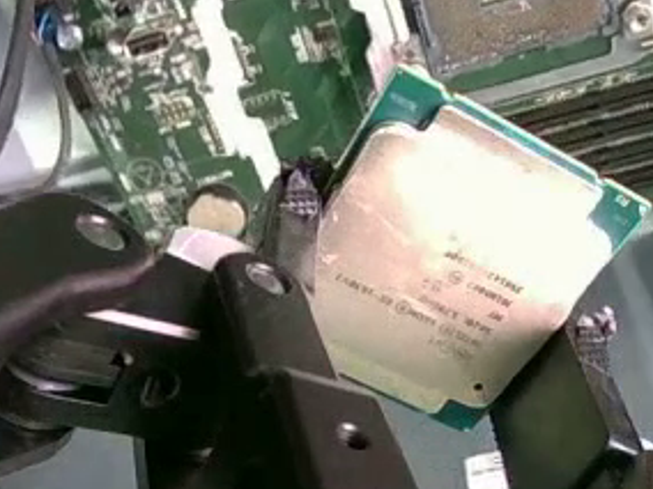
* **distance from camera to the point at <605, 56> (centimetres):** 28.7
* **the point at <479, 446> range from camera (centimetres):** 24.4
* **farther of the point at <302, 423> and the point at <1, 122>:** point at <1, 122>
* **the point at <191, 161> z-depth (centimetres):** 31.4
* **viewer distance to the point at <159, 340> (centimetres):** 10.6
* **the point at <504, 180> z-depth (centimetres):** 14.1
